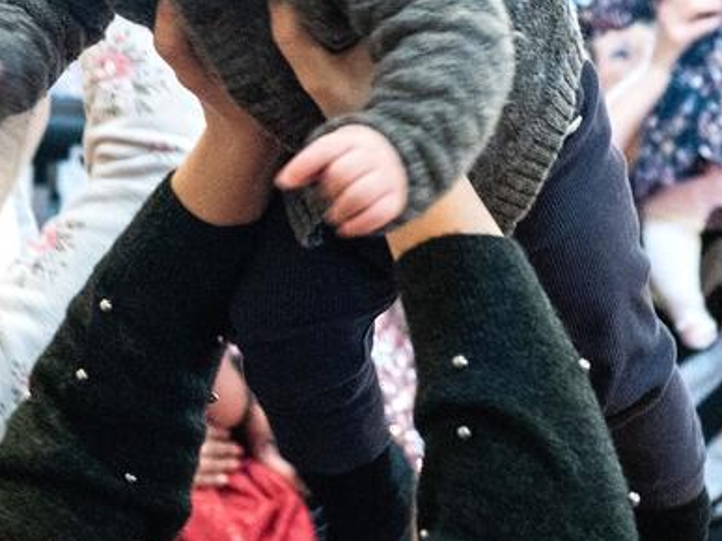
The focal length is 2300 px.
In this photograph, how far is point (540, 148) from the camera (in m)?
1.45

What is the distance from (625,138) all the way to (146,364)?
9.65ft

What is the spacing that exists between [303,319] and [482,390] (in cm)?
37

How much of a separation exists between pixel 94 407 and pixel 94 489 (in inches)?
2.0

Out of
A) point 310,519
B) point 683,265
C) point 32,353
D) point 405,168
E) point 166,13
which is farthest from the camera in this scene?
point 683,265

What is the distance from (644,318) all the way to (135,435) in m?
0.40

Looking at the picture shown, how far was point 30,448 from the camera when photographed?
1445 millimetres

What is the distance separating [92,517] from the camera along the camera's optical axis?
4.70ft

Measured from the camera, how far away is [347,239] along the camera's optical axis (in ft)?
5.03

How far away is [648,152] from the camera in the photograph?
4.23 meters

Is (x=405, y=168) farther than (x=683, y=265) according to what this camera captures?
No

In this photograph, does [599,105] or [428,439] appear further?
[599,105]

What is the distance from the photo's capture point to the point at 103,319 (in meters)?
1.42

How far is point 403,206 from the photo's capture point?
1.11 metres

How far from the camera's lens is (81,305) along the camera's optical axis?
4.74ft

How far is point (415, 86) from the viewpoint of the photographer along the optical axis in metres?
1.17

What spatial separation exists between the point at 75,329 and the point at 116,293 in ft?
0.14

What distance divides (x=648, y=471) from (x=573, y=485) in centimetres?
58

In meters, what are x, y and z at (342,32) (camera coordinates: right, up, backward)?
(-0.01, 0.14, -1.34)

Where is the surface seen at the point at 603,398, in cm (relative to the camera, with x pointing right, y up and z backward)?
(17, -9, -162)

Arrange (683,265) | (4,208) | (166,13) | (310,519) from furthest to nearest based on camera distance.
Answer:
1. (683,265)
2. (310,519)
3. (4,208)
4. (166,13)

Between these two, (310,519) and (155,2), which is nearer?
(155,2)

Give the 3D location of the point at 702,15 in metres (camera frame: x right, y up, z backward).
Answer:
(0.62, 0.46, -4.24)
